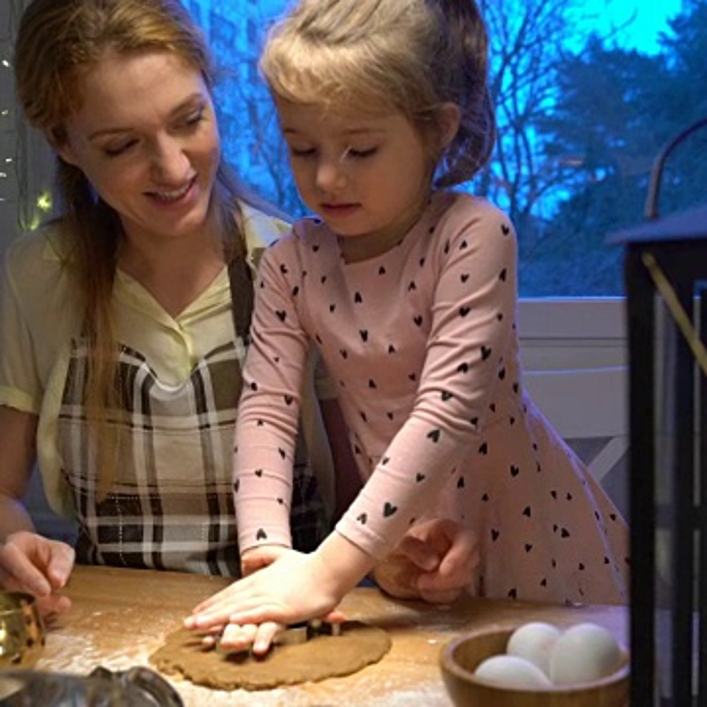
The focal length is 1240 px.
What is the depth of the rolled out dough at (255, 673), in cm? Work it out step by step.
Opposite edges: (149, 661), (391, 649)
Actual size: about 21.1 cm
Size in pixels = sqrt((391 - 149)^2 + (661 - 649)^2) = 242 px
Depth = focal length * actual size / size in pixels = 1240 * 21.1 / 242 = 108.1 cm
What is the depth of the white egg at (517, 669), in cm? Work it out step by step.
Opposite edges: (473, 672), (551, 683)
Actual size: about 5.5 cm
Size in pixels = sqrt((551 - 473)^2 + (683 - 672)^2) = 79 px
Depth = focal length * actual size / size in pixels = 1240 * 5.5 / 79 = 86.3 cm
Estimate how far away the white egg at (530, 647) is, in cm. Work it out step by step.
Opposite edges: (557, 626), (543, 672)
Actual size: about 3.6 cm
Size in pixels = sqrt((557 - 543)^2 + (672 - 626)^2) = 48 px
Depth = focal length * actual size / size in pixels = 1240 * 3.6 / 48 = 93.0 cm
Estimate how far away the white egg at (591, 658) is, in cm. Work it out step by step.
Opposite edges: (549, 655), (624, 655)
Actual size: about 5.3 cm
Size in pixels = 624 - 549 = 75 px
Depth = focal length * actual size / size in pixels = 1240 * 5.3 / 75 = 87.6 cm
